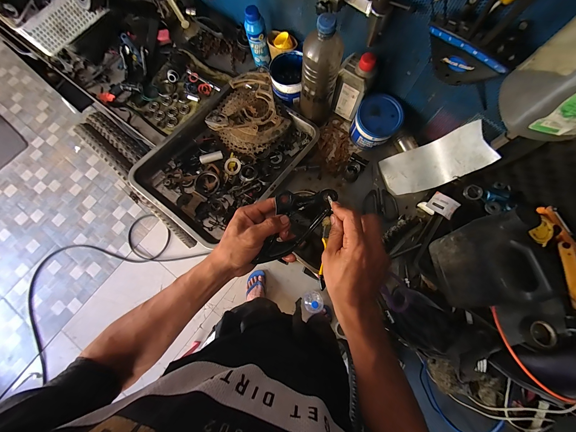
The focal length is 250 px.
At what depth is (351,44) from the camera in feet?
1.758

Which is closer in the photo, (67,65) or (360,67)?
(360,67)

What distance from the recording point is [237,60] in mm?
705

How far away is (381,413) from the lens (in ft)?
0.999

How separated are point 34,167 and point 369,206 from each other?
208.8 cm

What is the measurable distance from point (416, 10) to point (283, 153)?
0.359 m

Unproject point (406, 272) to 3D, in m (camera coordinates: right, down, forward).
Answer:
(0.273, 0.131, 0.566)

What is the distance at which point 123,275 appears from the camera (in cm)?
143.6

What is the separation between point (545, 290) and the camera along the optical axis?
12.32 inches

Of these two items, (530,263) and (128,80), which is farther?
(128,80)

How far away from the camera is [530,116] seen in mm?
173

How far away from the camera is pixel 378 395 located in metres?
0.306

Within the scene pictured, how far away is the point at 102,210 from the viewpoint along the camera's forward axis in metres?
1.523

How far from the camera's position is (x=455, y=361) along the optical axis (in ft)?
1.570

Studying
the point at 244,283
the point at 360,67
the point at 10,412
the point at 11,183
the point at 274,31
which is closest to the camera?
the point at 10,412

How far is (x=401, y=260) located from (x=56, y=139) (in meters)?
2.174

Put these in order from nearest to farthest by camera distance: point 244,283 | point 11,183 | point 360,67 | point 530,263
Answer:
point 530,263, point 360,67, point 244,283, point 11,183

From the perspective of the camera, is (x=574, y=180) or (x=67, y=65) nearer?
(x=574, y=180)

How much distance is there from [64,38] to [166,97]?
29.4 cm

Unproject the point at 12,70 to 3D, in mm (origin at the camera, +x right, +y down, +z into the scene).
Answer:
(-1930, -1021, 1723)

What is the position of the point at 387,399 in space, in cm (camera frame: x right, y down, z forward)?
(12.3, 22.6, 30.2)

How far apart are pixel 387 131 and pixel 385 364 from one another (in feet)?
1.520

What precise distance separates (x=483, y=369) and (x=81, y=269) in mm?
1849
